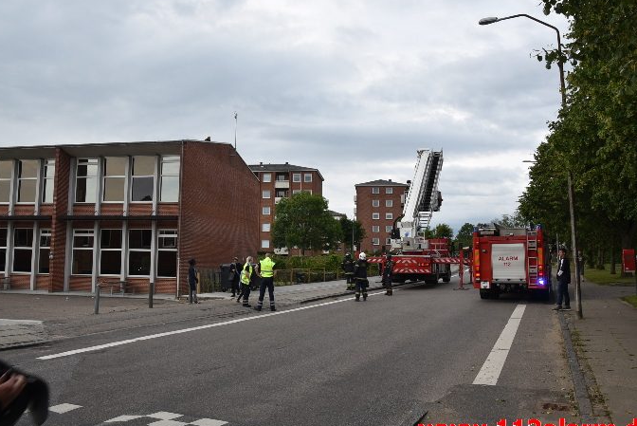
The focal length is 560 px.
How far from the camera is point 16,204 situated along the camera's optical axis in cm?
2822

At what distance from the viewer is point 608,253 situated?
6264 centimetres

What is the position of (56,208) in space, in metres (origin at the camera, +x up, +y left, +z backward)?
(0.22, 12.44, -26.32)

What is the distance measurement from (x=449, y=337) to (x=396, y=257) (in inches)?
617

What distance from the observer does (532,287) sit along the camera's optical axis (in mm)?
18803

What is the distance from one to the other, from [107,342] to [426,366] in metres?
5.72

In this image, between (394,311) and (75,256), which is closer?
(394,311)

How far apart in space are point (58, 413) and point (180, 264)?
19648 millimetres

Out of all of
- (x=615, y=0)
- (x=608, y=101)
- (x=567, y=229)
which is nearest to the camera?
(x=615, y=0)

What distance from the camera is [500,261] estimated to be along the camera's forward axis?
757 inches

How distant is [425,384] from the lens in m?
6.86

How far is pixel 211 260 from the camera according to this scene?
1075 inches

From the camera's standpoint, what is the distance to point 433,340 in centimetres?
1043

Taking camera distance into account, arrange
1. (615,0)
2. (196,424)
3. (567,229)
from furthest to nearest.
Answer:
1. (567,229)
2. (615,0)
3. (196,424)

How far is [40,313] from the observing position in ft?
51.4

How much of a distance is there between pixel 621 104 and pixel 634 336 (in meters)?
4.32

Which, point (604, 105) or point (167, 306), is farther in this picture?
point (167, 306)

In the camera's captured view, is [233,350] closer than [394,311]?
Yes

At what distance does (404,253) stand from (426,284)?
3463 mm

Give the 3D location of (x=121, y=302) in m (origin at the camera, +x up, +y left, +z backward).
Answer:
(-3.46, 7.63, -21.59)

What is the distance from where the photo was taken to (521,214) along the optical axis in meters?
36.0

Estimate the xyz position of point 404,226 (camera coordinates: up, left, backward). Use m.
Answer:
(-0.65, -4.19, -27.44)

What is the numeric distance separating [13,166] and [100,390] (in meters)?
25.9
